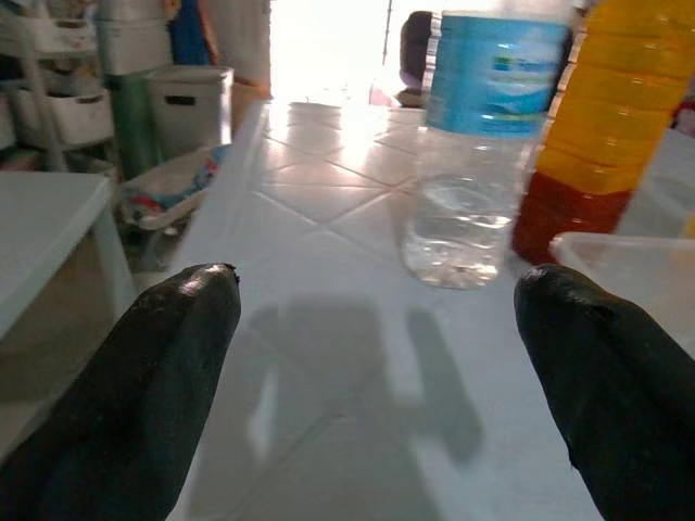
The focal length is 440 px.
Input: Tell me how far into the scene pixel (314, 455) sits, measured from the camera. Measure in centimetres.
Output: 15.4 cm.
Input: Would you say pixel (572, 164) sits under 50 cm away from the camera?
Output: Yes.
Input: I need to know: is pixel (438, 169) over 10 cm from the camera?
Output: Yes.
Input: Now determine: pixel (310, 288) or pixel (308, 394), which is farther from the camera?
Output: Pixel (310, 288).
Input: How far would I have to move to get from pixel (572, 164) to pixel (310, 288) in a straight line, in centimetres?
Output: 17.1 cm.
Input: From where this photo was taken, how far away is pixel (526, 321), in centimetres?
Output: 9.7 cm.
